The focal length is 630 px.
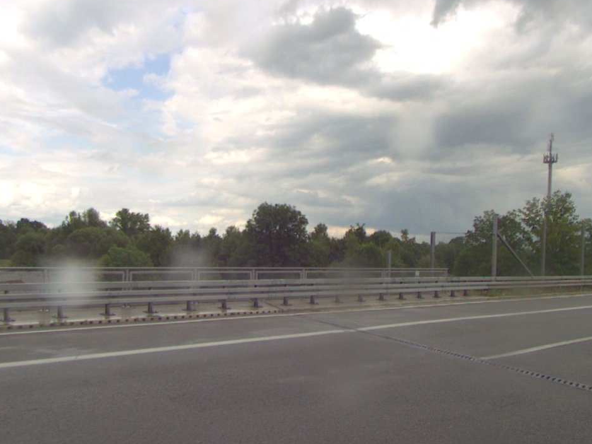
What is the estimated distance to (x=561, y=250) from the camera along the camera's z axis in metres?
77.8

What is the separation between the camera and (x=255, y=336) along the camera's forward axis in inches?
468

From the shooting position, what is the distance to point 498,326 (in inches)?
581

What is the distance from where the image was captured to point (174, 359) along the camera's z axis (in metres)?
8.74

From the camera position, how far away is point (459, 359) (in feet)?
31.4

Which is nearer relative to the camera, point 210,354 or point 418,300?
point 210,354

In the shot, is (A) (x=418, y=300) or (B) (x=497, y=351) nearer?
(B) (x=497, y=351)

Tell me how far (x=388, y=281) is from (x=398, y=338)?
12076 millimetres

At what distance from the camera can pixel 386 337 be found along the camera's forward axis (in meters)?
12.5

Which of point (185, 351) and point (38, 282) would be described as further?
point (38, 282)

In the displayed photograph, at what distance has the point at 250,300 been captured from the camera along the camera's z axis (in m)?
20.1

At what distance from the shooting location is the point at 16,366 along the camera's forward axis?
780cm

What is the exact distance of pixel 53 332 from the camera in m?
12.0

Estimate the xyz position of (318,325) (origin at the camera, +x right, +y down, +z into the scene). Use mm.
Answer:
(478, 2259, 14173)

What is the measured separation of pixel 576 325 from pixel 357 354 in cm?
764

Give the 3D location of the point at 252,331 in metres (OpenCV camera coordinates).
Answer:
(-0.89, 2.13, 12.51)

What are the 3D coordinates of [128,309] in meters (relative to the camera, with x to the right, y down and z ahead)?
(-4.45, 2.24, 16.20)

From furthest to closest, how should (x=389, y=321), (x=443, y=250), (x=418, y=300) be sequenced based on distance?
(x=443, y=250)
(x=418, y=300)
(x=389, y=321)

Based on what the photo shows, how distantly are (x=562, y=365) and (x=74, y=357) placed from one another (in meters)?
7.03

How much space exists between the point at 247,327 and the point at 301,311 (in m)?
4.63

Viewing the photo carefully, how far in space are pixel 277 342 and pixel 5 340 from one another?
4865mm

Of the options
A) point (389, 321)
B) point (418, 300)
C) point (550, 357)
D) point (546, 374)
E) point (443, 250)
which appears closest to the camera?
point (546, 374)

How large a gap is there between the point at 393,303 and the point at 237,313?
7.86 metres
